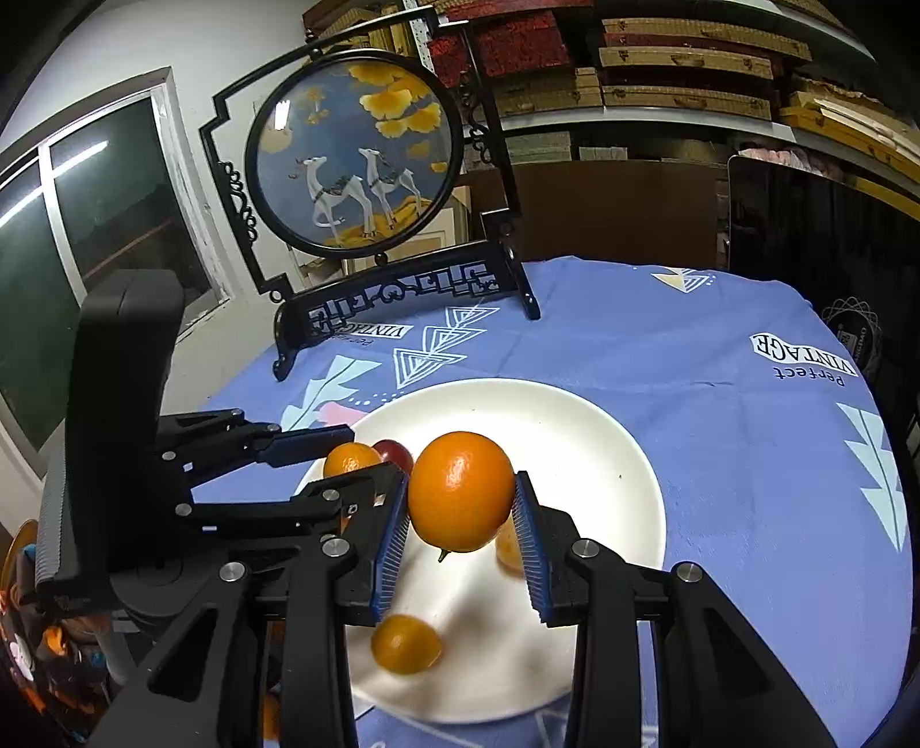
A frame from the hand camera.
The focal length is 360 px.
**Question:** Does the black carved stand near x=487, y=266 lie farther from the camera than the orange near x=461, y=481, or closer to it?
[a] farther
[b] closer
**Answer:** a

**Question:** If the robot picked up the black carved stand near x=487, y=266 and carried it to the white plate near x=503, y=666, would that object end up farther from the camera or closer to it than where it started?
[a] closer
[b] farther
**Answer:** a

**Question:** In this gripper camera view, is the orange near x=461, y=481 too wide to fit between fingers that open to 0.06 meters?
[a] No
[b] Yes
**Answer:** a

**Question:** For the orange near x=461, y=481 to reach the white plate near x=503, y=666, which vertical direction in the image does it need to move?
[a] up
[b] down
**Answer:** b

